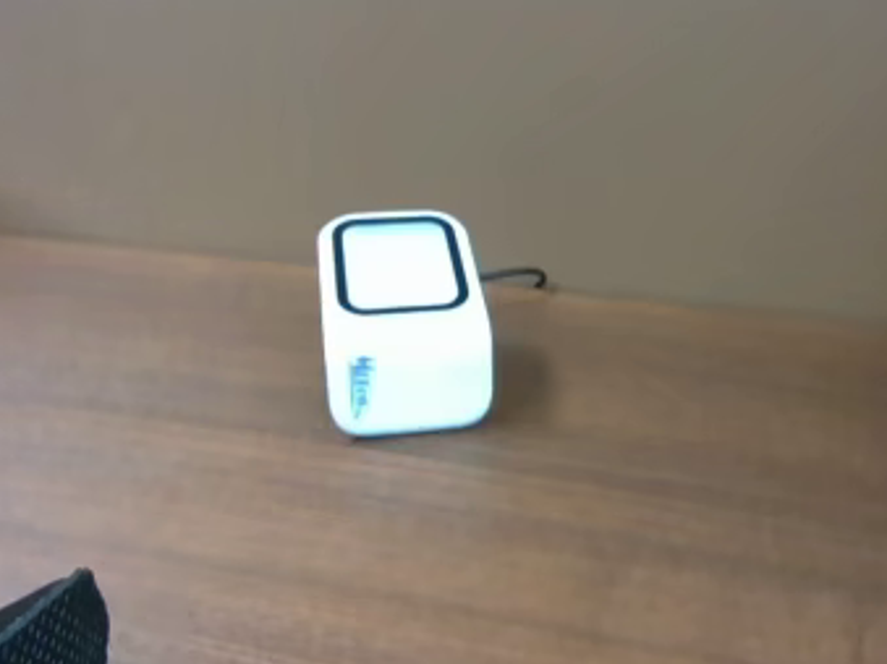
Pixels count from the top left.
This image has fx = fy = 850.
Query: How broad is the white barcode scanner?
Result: About 89mm
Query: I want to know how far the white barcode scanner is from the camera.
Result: About 466mm
